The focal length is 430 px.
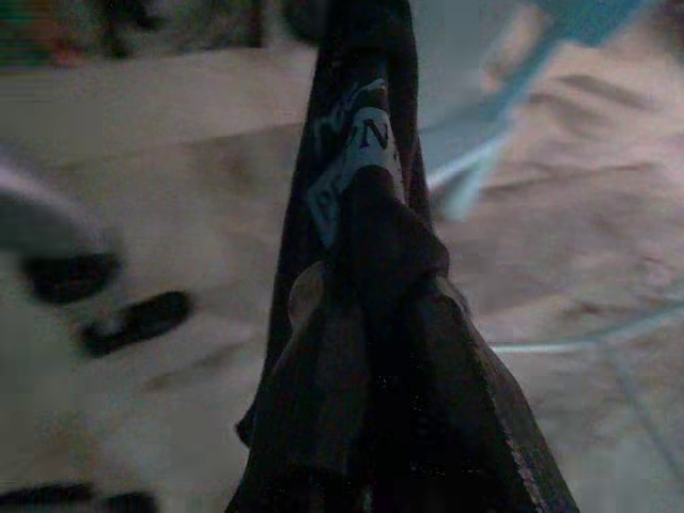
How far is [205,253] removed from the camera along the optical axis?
2.849 feet

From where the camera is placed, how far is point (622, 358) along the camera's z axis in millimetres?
930

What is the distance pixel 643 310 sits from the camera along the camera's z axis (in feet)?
3.25

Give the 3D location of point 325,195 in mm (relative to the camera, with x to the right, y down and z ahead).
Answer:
(-5, -19, 141)

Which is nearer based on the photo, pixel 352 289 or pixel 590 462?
pixel 352 289

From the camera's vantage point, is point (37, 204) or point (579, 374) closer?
point (37, 204)

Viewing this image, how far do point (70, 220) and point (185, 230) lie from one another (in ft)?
1.56

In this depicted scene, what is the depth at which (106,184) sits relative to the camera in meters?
0.89

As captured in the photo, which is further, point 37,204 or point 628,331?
point 628,331

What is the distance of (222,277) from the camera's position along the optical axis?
2.813 feet

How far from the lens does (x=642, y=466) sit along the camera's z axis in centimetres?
84.8

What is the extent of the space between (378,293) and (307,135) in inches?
4.22

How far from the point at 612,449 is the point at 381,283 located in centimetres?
102.0

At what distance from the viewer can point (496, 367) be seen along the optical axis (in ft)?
0.20

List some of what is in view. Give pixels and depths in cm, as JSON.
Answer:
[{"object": "garment", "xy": [363, 322], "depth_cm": 6.6}]

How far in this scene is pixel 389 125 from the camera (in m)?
0.13

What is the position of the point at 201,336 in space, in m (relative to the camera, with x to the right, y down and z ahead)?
(-0.265, 0.158, 0.813)
